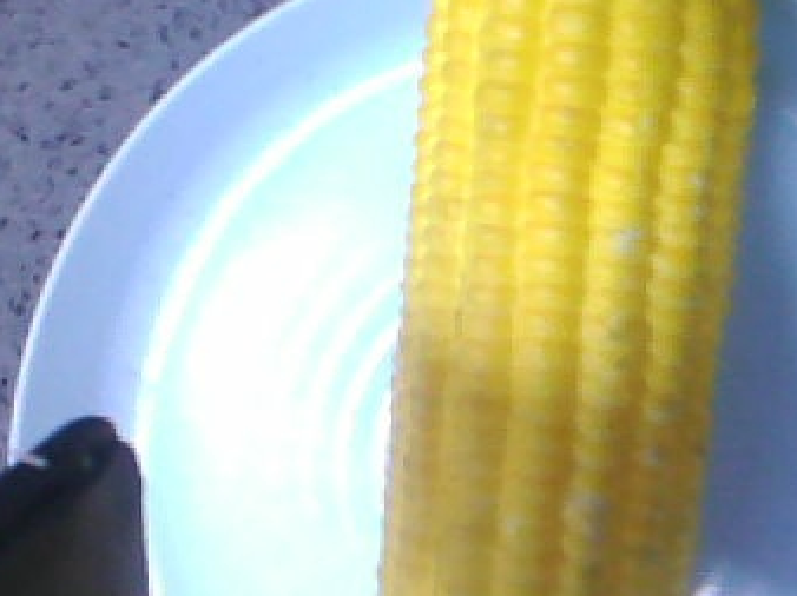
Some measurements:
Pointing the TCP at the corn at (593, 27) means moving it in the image up.
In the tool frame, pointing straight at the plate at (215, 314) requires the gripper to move down.
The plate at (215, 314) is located 4.5 in from the end effector's fingertips.
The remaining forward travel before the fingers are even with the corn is 1.9 in.
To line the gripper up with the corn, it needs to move 0.3 in right.
